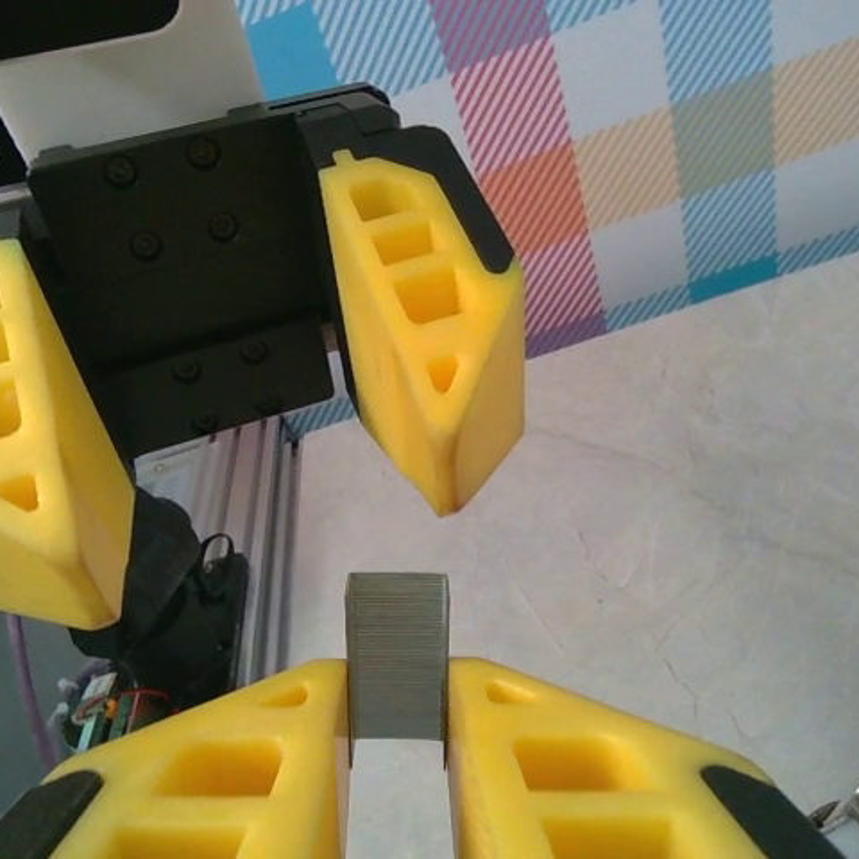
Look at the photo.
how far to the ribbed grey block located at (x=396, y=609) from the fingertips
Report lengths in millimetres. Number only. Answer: 13
